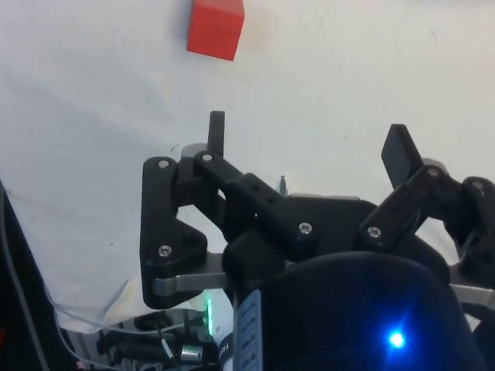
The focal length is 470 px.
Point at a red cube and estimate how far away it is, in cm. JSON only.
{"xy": [217, 19], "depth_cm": 45.8}
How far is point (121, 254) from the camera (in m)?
0.746
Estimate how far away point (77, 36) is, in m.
0.511
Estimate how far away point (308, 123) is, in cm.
60.5
